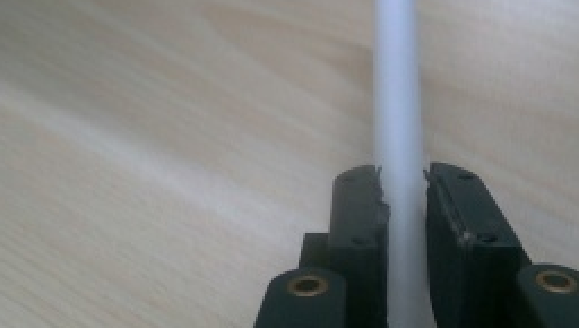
- Depth ordering question: the spot at pixel (x=168, y=277) in front of the spot at pixel (x=163, y=134) relative to the camera?
= yes
- what is distance of the spot at pixel (x=453, y=234) to the camera
Measure in meters. Leave out the unit.
= 0.075
- Along the viewing direction, how far away is the spot at pixel (x=30, y=186)? Measure in meters. Leave out the unit.
= 0.153
- How far off is the spot at pixel (x=100, y=191) from whoever took this picture? Measure in meters. Leave out the unit.
= 0.149
